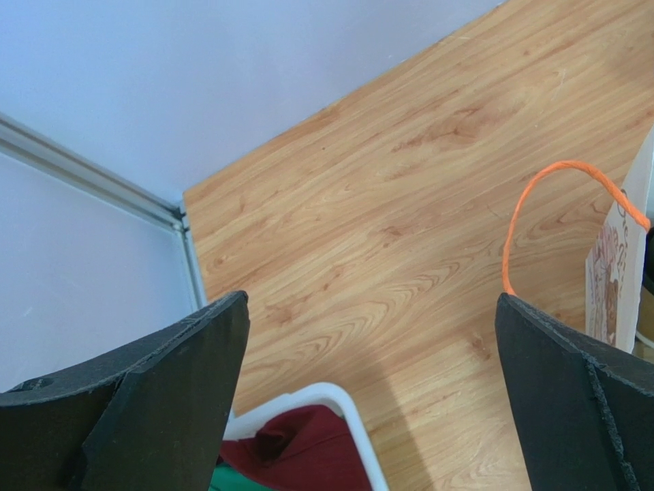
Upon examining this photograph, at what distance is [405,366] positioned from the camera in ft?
1.68

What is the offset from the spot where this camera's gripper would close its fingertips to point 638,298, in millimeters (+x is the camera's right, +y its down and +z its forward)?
(147, 7, 64)

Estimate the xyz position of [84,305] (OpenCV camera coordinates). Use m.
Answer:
(-0.285, 0.072, 0.553)

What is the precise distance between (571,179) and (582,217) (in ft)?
0.17

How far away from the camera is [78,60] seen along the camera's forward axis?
1.699 feet

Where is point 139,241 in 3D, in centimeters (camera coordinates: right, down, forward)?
(-28.1, -0.6, 70.0)

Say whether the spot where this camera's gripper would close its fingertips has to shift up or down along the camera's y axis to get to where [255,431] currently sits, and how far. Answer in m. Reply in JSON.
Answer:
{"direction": "down", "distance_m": 0.168}

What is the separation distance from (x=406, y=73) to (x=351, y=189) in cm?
19.4

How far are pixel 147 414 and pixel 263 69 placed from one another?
1.892 ft

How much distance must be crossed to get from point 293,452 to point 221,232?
377mm

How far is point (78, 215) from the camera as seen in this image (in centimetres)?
61.3

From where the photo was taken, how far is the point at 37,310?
496mm

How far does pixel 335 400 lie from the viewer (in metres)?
0.42

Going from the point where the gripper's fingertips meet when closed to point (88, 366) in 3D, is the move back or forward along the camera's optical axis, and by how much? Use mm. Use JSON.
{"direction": "back", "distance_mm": 59}

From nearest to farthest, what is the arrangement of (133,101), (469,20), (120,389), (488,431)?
(120,389), (488,431), (133,101), (469,20)

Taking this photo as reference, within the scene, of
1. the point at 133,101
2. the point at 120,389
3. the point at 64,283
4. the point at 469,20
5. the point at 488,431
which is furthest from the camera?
the point at 469,20

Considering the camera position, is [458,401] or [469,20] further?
[469,20]

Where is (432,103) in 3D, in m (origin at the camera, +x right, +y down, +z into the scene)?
(0.149, -0.199, 0.607)

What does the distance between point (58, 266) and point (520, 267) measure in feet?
1.77

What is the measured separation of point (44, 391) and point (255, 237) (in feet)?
1.95

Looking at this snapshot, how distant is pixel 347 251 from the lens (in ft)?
1.94

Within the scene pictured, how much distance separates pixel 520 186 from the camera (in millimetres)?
519

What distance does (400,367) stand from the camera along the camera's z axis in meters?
0.51

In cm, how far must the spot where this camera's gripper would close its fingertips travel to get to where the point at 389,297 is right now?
40.6

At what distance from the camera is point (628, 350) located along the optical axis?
0.22 meters

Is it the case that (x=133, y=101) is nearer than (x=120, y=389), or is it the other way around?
(x=120, y=389)

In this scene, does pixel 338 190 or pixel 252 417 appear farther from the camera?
pixel 338 190
